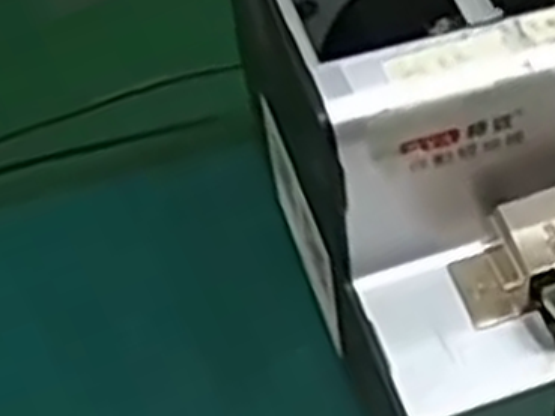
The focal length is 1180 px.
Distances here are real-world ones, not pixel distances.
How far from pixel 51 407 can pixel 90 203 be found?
0.275ft

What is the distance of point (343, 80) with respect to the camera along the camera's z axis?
12.53 inches

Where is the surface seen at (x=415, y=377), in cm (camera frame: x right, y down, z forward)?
(3.9, 4.8, 33.4)

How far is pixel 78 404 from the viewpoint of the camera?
17.86 inches

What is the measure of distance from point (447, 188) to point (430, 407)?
7.0cm

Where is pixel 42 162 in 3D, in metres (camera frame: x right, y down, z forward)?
(-0.097, -0.019, 0.535)

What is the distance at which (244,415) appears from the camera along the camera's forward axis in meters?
0.43

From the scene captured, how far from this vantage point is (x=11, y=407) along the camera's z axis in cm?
46.1

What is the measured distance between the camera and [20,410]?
1.507 ft

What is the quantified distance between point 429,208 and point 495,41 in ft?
0.20

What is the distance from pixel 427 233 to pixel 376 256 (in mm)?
17

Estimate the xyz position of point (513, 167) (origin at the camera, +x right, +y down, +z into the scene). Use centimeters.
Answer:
(7.3, -1.3, 36.3)

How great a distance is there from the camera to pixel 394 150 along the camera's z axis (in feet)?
1.05

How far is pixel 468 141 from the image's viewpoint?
32.5 cm

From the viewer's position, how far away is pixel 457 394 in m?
0.33

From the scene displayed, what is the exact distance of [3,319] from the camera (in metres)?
0.48

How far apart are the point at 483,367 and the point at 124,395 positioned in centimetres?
16.3

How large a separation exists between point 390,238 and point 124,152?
197 mm
